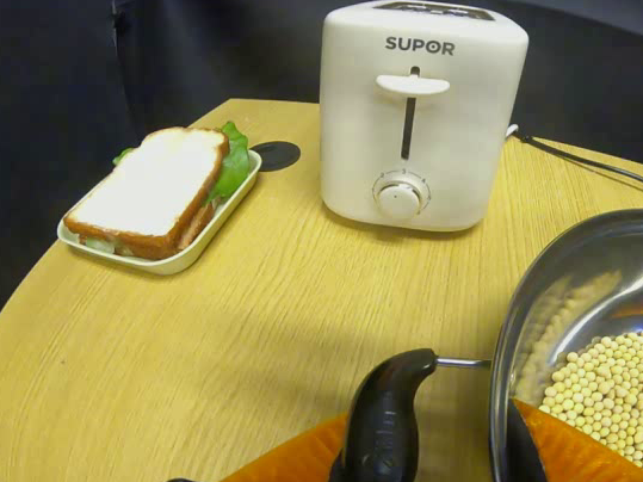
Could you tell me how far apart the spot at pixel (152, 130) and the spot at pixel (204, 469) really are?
Around 55.9 cm
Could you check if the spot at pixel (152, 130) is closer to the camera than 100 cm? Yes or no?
Yes
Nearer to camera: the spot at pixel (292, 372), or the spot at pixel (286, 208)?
The spot at pixel (292, 372)
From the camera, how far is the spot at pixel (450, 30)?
Around 15.3 cm
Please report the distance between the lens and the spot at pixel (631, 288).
Around 15.4 cm
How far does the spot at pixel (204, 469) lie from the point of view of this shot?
Around 13.8 cm
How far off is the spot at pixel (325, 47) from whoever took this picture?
Around 18.6 cm
